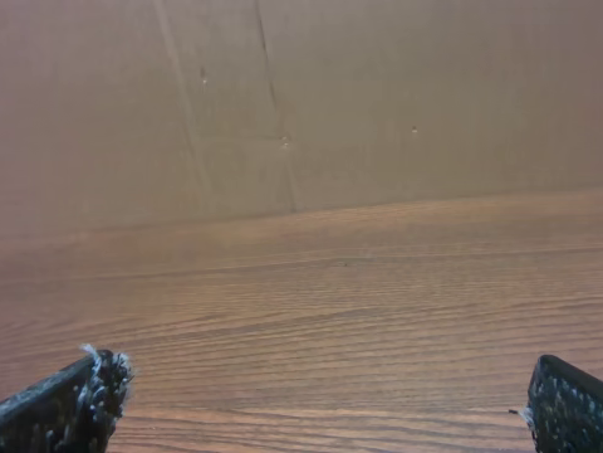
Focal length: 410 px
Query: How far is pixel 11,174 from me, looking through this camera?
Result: The camera is 0.744 m from pixel 11,174.
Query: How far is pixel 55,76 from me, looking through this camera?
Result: The camera is 0.647 m from pixel 55,76.
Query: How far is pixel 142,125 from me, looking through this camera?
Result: The camera is 0.654 m from pixel 142,125.
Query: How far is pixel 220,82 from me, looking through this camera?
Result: The camera is 0.601 m from pixel 220,82.
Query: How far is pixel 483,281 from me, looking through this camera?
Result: The camera is 0.407 m from pixel 483,281.
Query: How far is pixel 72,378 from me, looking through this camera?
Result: The camera is 0.081 m from pixel 72,378.
